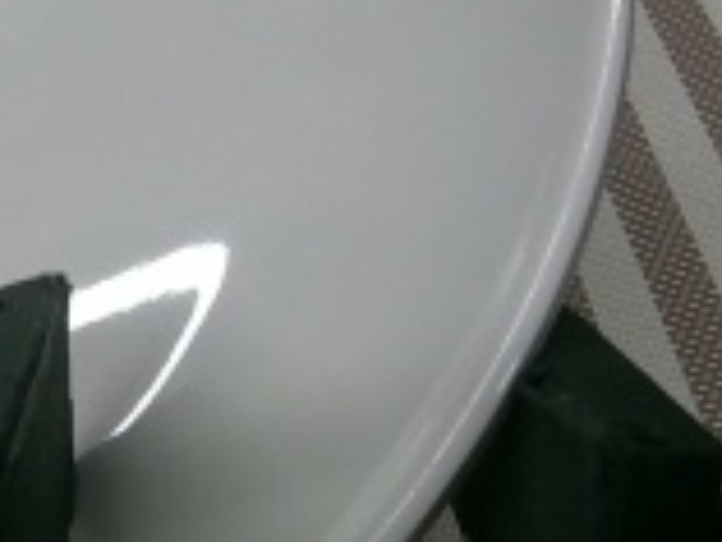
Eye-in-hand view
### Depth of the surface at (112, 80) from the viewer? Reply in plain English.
12.9 cm.

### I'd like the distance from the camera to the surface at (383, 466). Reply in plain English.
Looks like 8.4 cm.

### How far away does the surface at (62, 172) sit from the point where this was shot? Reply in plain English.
Somewhere near 12.6 cm.

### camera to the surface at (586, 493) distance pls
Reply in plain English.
Depth: 7.4 cm.

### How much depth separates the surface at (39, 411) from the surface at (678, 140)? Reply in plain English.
The surface at (678, 140) sits 15.1 cm further back.

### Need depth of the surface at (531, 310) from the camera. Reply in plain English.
Estimated at 8.2 cm.

